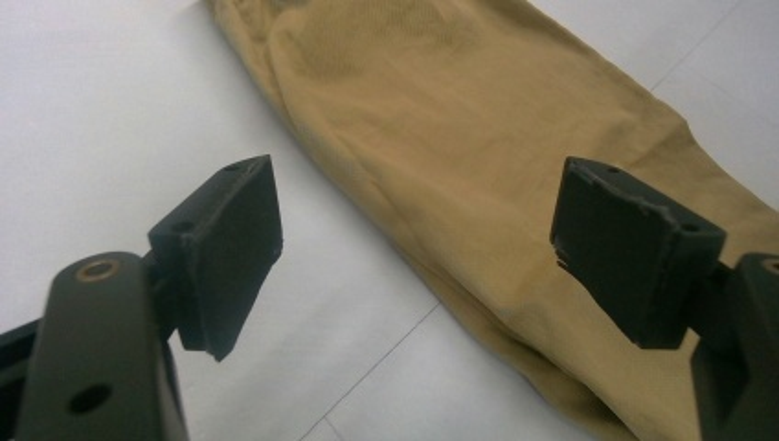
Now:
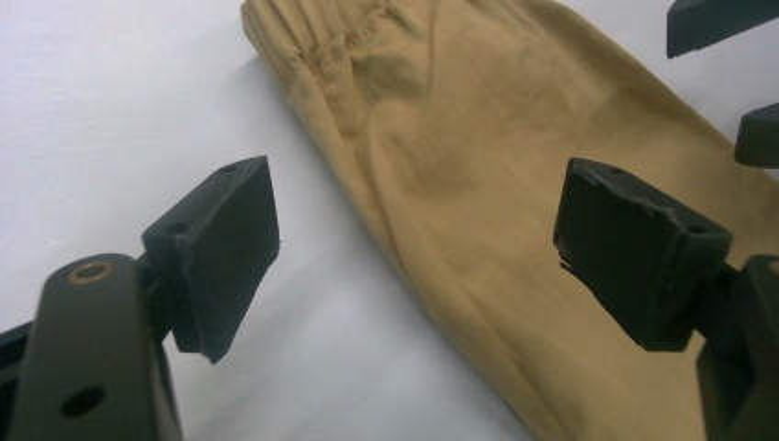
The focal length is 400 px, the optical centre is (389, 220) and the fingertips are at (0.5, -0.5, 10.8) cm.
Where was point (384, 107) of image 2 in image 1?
[283, 15]
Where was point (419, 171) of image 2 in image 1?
[307, 55]
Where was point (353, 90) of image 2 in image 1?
[260, 5]
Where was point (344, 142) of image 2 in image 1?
[253, 44]
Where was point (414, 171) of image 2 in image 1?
[302, 55]
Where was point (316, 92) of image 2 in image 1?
[231, 6]
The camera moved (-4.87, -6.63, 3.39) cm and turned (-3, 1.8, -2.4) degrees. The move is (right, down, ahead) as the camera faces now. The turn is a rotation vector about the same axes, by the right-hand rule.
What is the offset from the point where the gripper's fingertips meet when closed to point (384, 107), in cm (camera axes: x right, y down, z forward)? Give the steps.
Same point in image 1: (283, 15)
Lens distortion: small
Without the rotation = (283, 15) rotated by (3, -1.8, 2.4) degrees = (276, -19)
Parallax in y = -19 - 107 = -126 px
Pixels from centre = -19 - 220 = -239 px
Depth = (focal length * move down - pixels from centre * move ahead) / parallax = (400 * (-6.63) - (-239) * 3.39) / (-126) = (-2652 - (-810.21)) / (-126) = -1841.79 / (-126) = 14.6 cm
Right of the camera = (x - centre x) * depth / focal length = (384 - 389) * 14.6 / 400 = -0.2 cm
Down from the camera = (y - centre y) * depth / focal length = (107 - 220) * 14.6 / 400 = -4.1 cm
Offset = (right, down, depth) - fingertips = (-0.2, -4.1, 14.6) - (0.5, -0.5, 10.8) = (-0.7, -3.6, 3.8) cm
Between the fingers? no
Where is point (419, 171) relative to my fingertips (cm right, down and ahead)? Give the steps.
Same point in image 1: (307, 55)
Lens distortion: small
Without the rotation = (307, 55) rotated by (3, -1.8, 2.4) degrees = (299, 25)
Parallax in y = 25 - 171 = -146 px
Pixels from centre = 25 - 220 = -195 px
Depth = (focal length * move down - pixels from centre * move ahead) / parallax = (400 * (-6.63) - (-195) * 3.39) / (-146) = (-2652 - (-661.05)) / (-146) = -1990.95 / (-146) = 13.6 cm
Right of the camera = (x - centre x) * depth / focal length = (419 - 389) * 13.6 / 400 = 1.0 cm
Down from the camera = (y - centre y) * depth / focal length = (171 - 220) * 13.6 / 400 = -1.7 cm
Offset = (right, down, depth) - fingertips = (1.0, -1.7, 13.6) - (0.5, -0.5, 10.8) = (0.5, -1.2, 2.8) cm
Between the fingers? no
